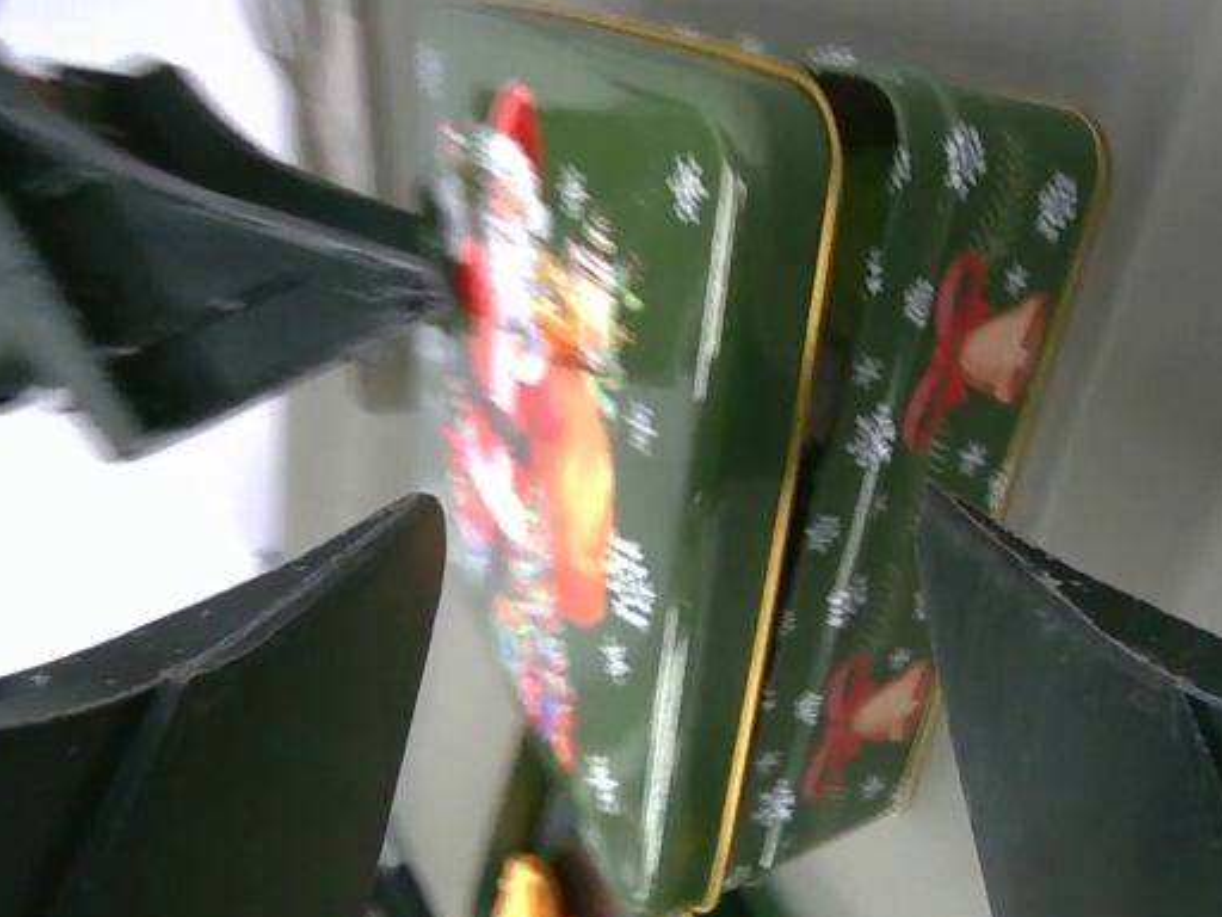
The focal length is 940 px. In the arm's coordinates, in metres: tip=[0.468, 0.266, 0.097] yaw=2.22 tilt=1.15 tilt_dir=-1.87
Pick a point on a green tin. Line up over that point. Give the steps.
Green tin: pixel (767, 282)
Going straight down, the gripper lands at: (700, 511)
Gap right in the picture: about 0.016 m
Gap up in the picture: about 0.036 m
Picture right, in the arm's axes = (cos(yaw), sin(yaw)) = (cos(2.22), sin(2.22)) = (-0.605, 0.797)
Picture up, in the arm's axes = (-sin(yaw), cos(yaw)) = (-0.797, -0.605)
Move = gap right * picture right + gap up * picture up = 0.016 * (-0.605, 0.797) + 0.036 * (-0.797, -0.605) = (-0.038, -0.009) m
Goal = tip + move = (0.468, 0.266) + (-0.038, -0.009) = (0.430, 0.257) m
Distance to move = sqrt((-0.038)^2 + (-0.009)^2) = 0.039 m
Lined up to begin with (within 0.02 m)? 0.039 >= 0.02, so no
